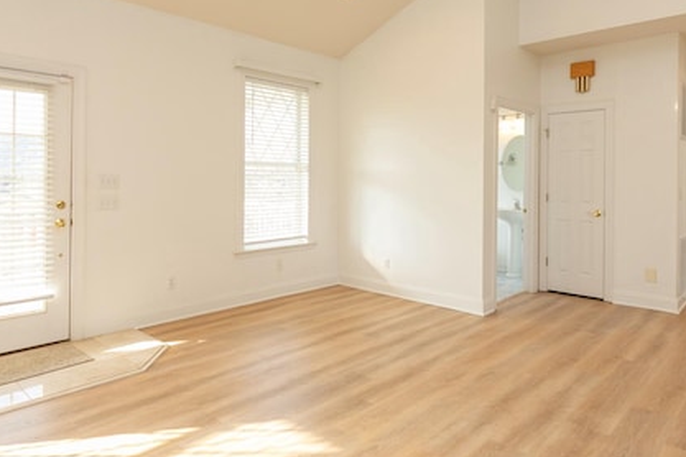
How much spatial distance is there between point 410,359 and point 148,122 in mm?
2920

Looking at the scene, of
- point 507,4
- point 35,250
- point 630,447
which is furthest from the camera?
point 507,4

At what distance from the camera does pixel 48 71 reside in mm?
3722

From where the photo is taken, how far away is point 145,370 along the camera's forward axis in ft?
11.3

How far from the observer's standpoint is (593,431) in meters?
2.57

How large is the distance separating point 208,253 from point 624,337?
3710 millimetres

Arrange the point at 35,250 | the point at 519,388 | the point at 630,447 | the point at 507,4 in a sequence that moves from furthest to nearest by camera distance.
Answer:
the point at 507,4 → the point at 35,250 → the point at 519,388 → the point at 630,447

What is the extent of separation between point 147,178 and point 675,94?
16.2 feet

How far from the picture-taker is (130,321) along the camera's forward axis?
14.3 feet

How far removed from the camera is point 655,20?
4.11 metres

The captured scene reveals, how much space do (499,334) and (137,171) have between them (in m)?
3.33

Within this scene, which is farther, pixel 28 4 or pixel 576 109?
pixel 576 109

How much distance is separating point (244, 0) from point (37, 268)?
2.79 m

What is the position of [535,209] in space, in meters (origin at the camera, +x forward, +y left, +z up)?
(5.58, -2.21, 0.23)

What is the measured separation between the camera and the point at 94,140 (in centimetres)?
400

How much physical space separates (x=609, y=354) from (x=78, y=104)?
14.6ft

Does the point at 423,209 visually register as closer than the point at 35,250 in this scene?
No

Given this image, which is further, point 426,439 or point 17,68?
point 17,68

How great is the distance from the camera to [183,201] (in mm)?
4589

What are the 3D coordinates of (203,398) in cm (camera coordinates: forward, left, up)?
(305, 81, -98)

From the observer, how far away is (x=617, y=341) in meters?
3.95

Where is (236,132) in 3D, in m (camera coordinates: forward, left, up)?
(4.91, 1.06, 0.97)

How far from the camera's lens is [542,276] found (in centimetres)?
565
